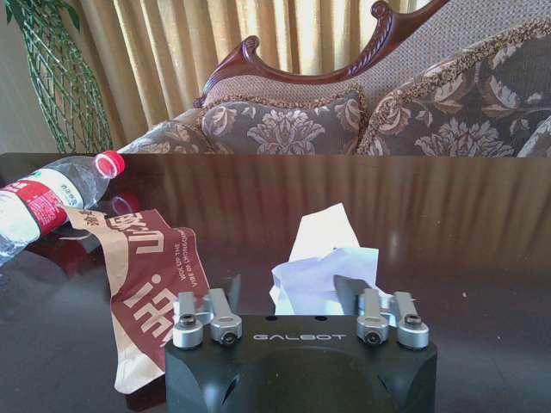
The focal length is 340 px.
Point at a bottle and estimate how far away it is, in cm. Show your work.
Position in the image: (73, 181)
Opposite edges: (35, 172), (65, 218)
Size in the image = sqrt((65 - 35)^2 + (218 - 172)^2) = 55 px
True size ≈ 5.7 cm
Distance = focal length * true size / size in the image = 340 * 5.7 / 55 = 35.2 cm
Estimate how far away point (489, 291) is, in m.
0.222
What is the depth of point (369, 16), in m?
1.796
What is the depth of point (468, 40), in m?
1.234
